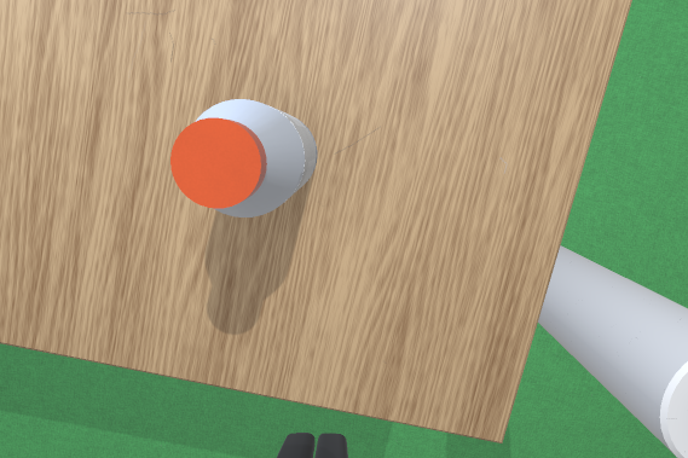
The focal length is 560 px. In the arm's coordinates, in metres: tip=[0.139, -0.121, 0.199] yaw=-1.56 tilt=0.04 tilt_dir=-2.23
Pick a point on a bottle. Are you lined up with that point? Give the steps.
Bottle: at (238, 158)
Going straight down, the gripper lands at: (338, 254)
Offset right in the picture ≈ -0.029 m
Offset up in the picture ≈ 0.063 m
Picture right, in the arm's axes = (cos(yaw), sin(yaw)) = (cos(-1.56), sin(-1.56)) = (0.011, -1.000)
Picture up, in the arm's axes = (-sin(yaw), cos(yaw)) = (1.000, 0.011)
Move = offset right · picture right + offset up · picture up = -0.029 · (0.011, -1.000) + 0.063 · (1.000, 0.011) = (0.063, 0.030) m
Target = tip + move = (0.139, -0.121) + (0.063, 0.030) = (0.202, -0.091) m
Distance to move = √(0.063² + 0.030²) = 0.070 m
Lined up (within 0.02 m)? 0.070 ≥ 0.02, so no
